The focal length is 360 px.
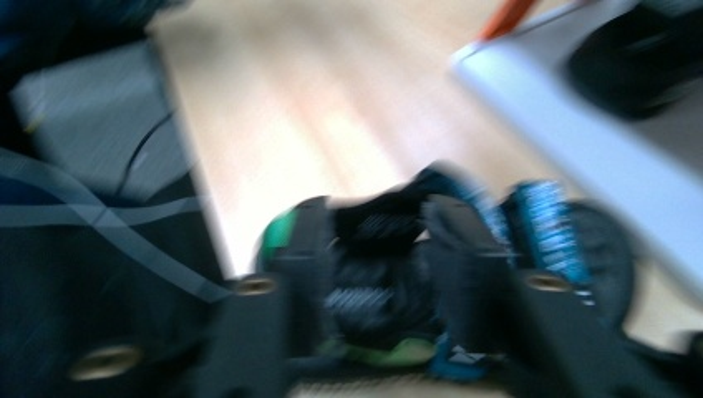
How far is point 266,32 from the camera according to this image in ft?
1.19

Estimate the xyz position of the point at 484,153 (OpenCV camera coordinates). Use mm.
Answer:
(95, -32, 255)

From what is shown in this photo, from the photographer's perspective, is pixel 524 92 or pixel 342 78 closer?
pixel 524 92

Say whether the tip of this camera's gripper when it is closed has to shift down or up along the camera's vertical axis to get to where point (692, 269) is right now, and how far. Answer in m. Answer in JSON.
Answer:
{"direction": "down", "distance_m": 0.030}

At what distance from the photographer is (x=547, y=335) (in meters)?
0.05

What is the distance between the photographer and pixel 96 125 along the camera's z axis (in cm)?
107.7

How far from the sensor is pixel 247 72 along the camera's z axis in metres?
0.33

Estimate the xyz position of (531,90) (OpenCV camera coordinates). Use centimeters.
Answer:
(13.8, -8.3, 27.5)

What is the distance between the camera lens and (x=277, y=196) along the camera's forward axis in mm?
249

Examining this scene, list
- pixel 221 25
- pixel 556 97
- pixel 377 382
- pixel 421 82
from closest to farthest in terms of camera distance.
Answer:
pixel 377 382 → pixel 556 97 → pixel 421 82 → pixel 221 25

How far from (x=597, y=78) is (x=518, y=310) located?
257mm

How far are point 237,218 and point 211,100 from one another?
0.421 ft

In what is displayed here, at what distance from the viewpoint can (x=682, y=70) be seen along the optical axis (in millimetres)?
230

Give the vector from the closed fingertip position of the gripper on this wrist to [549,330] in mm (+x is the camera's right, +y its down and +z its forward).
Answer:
(21, 14, -58)

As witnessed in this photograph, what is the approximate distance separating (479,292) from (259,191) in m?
0.20

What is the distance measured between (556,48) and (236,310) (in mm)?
338

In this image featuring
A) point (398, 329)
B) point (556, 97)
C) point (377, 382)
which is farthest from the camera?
point (556, 97)

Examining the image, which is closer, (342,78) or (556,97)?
(556,97)

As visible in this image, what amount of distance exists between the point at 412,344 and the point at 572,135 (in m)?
0.19

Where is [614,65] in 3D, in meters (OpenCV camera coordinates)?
(0.179, -0.090, 0.242)

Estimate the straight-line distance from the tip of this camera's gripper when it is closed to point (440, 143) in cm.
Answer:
16.8

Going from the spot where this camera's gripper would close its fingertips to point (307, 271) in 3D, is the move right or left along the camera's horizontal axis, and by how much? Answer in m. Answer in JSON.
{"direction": "left", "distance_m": 0.018}

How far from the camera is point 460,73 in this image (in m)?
0.29

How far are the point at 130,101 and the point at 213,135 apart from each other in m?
1.02

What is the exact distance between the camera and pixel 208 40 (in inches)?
14.30

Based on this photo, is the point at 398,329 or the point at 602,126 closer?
the point at 398,329

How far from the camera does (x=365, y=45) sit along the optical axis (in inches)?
13.27
